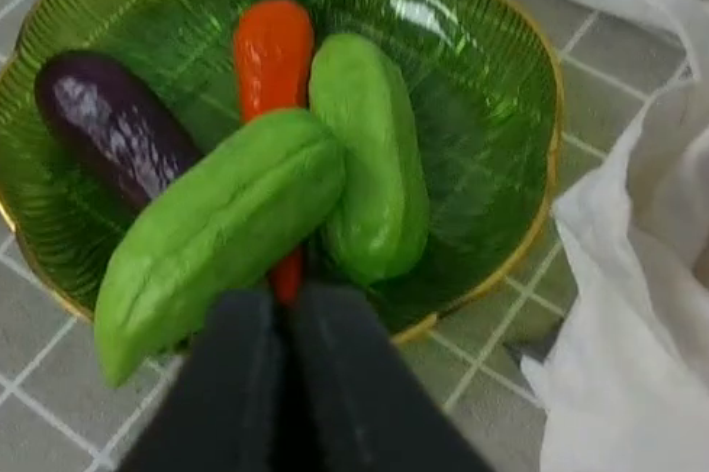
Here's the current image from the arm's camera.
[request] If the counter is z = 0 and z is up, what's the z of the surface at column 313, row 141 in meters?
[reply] approximately 0.077 metres
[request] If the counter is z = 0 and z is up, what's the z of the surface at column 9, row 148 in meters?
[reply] approximately 0.027 metres
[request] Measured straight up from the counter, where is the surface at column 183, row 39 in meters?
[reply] approximately 0.000 metres
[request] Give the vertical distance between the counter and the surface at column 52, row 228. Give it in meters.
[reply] approximately 0.016 metres
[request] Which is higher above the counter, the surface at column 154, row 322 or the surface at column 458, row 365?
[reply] the surface at column 154, row 322
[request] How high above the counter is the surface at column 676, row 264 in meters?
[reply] approximately 0.066 metres
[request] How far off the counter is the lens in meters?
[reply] approximately 0.490 metres
